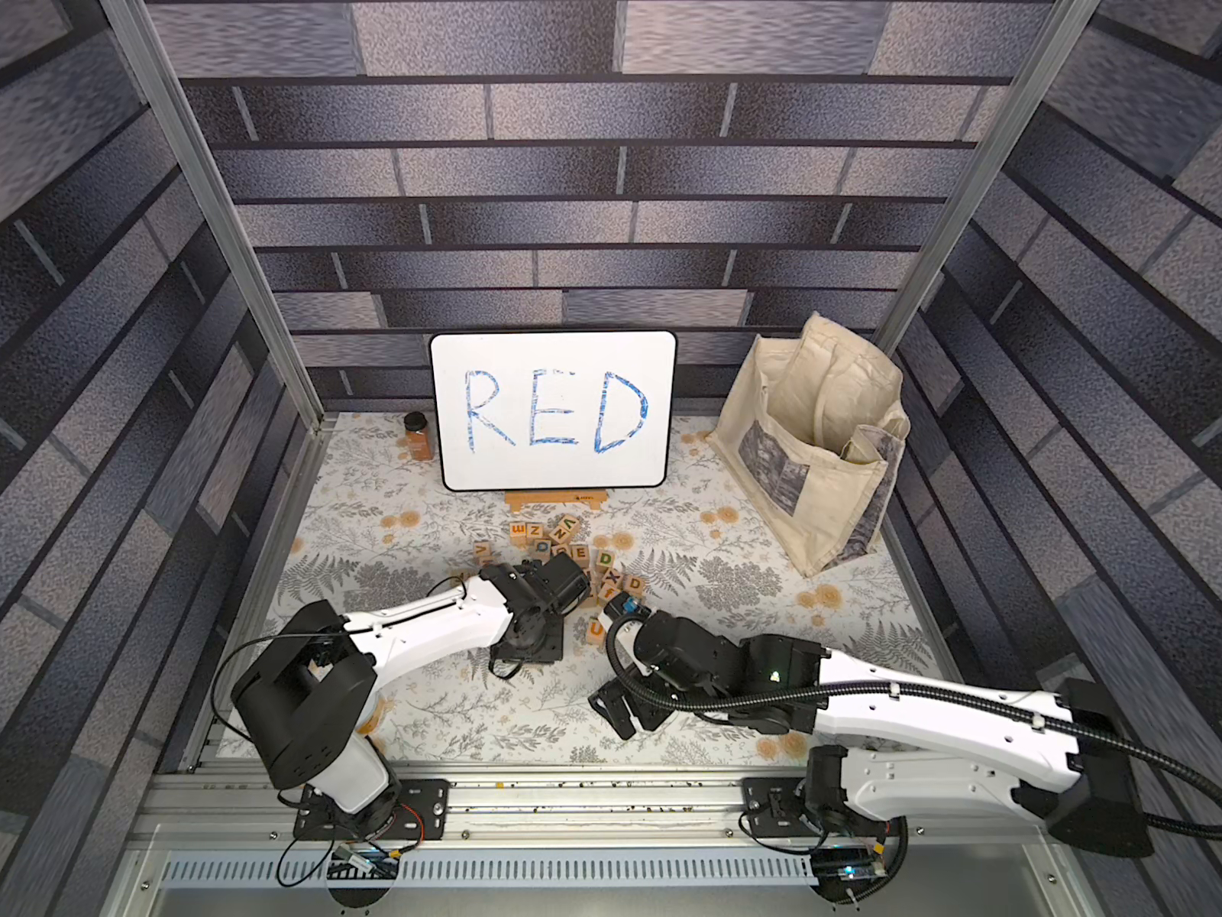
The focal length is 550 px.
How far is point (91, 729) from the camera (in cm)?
67.3
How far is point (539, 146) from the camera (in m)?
0.854
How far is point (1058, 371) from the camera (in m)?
0.737
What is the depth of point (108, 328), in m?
0.690
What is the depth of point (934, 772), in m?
0.557
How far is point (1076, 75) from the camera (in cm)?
71.8
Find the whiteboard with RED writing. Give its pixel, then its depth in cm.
(515, 410), 97.9 cm
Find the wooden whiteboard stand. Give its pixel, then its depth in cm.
(515, 498), 104.7 cm
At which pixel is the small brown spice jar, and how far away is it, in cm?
(418, 437), 110.0 cm
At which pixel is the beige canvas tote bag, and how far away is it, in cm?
(811, 425), 105.5 cm
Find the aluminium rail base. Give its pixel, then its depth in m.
(977, 844), 0.764 m
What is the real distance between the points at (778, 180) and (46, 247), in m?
0.988
